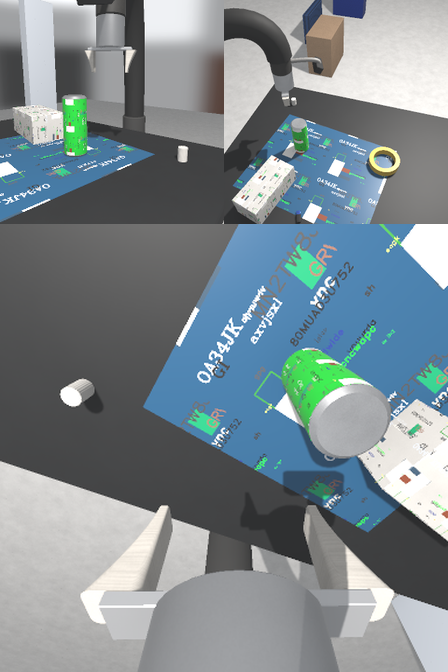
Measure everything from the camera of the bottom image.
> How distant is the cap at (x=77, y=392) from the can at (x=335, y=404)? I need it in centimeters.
Roughly 24.1cm.
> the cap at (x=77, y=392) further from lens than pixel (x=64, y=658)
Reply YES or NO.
NO
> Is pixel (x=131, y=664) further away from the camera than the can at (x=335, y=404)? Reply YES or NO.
YES
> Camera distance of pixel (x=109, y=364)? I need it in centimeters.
Maybe 29.4cm.
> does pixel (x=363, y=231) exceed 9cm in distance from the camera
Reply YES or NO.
YES
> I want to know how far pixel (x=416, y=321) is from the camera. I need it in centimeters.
Roughly 25.9cm from the viewpoint.
